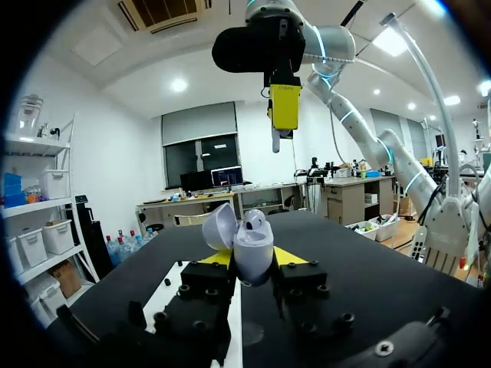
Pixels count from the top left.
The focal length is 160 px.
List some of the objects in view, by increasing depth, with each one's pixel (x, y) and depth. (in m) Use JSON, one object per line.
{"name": "plastic water bottle", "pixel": [124, 252], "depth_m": 1.191}
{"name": "white storage bin", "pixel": [385, 231], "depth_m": 1.261}
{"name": "white storage bin", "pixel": [371, 234], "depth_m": 1.278}
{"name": "plastic water bottle", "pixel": [149, 234], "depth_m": 1.543}
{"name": "computer monitor", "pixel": [196, 181], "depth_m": 2.609}
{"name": "computer monitor", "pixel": [233, 175], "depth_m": 2.680}

